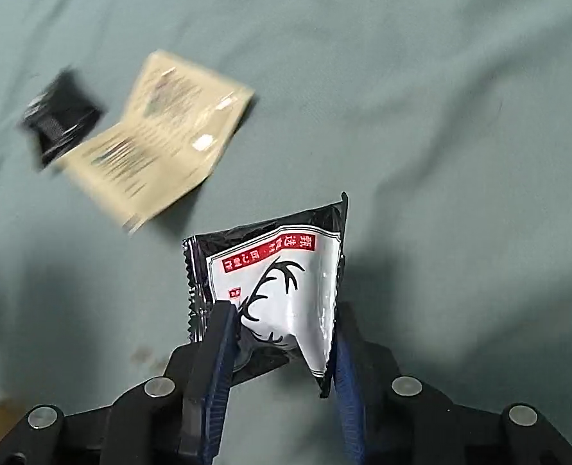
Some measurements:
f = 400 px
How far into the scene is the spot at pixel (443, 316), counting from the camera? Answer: 16.3 cm.
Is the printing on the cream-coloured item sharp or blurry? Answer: Blurry
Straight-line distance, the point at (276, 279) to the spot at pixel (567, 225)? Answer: 13.7 cm.
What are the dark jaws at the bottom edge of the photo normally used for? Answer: They are used for gripping and picking up objects.
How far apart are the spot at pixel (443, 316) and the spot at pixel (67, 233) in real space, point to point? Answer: 22.5 cm.
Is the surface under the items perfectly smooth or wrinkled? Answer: Slightly wrinkled
